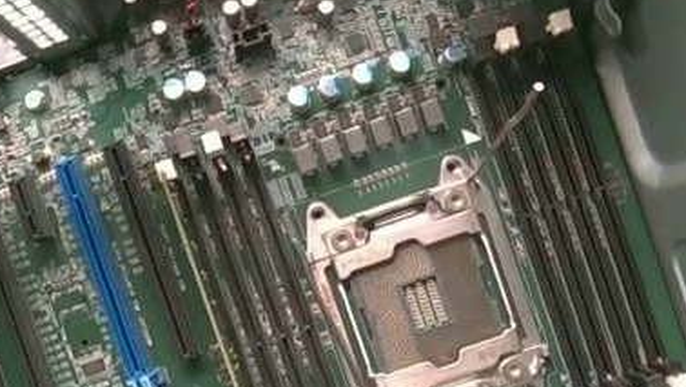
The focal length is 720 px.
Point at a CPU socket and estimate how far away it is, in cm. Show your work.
Location: (418, 277)
Edges: (333, 335), (518, 270)
Span in pixels = √((518 - 333)² + (335 - 270)²) = 196 px
Real span ≈ 7.7 cm
Distance = focal length × real span / span in pixels = 720 × 7.7 / 196 = 28.3 cm
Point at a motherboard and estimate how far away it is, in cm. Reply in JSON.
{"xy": [233, 253], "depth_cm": 28.0}
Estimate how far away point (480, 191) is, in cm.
27.7
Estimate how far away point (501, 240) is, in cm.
27.9
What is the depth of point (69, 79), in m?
0.288
